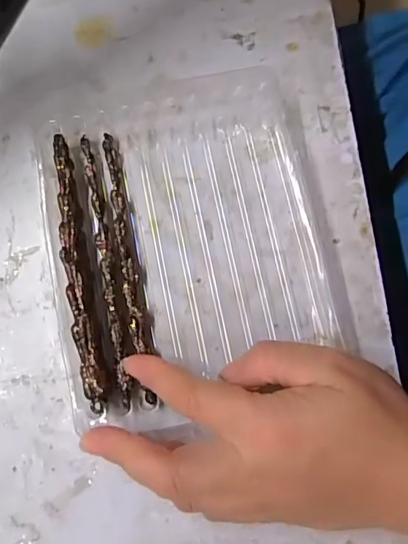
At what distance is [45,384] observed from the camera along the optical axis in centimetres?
25.3

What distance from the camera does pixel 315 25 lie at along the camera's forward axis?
30.5 cm

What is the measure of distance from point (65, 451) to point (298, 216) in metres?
0.181

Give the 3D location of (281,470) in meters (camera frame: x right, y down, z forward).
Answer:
(0.032, 0.082, 0.192)

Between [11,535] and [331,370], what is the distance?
0.585 feet

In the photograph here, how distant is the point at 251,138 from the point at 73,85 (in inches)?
4.53

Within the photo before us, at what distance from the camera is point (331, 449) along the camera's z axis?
0.191m

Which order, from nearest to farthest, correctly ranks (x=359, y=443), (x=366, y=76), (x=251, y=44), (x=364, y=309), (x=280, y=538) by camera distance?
(x=359, y=443), (x=280, y=538), (x=364, y=309), (x=251, y=44), (x=366, y=76)

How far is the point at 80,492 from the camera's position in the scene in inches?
9.39

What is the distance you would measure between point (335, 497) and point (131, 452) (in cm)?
9.1

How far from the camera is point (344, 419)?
191mm

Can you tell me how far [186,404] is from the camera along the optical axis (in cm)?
21.1

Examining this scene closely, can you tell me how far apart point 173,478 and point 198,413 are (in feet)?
0.096

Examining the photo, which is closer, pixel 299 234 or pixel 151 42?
pixel 299 234

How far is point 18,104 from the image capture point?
0.962ft

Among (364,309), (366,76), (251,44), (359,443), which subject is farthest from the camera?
(366,76)

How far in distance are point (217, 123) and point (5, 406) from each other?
200mm

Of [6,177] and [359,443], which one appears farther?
[6,177]

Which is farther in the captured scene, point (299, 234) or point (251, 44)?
point (251, 44)

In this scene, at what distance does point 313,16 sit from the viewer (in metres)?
0.306

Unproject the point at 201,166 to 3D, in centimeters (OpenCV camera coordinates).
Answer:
(-0.1, -6.2, 28.2)

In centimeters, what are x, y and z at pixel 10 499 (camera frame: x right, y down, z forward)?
(-9.8, 11.6, 23.9)

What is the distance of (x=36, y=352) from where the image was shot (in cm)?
25.7
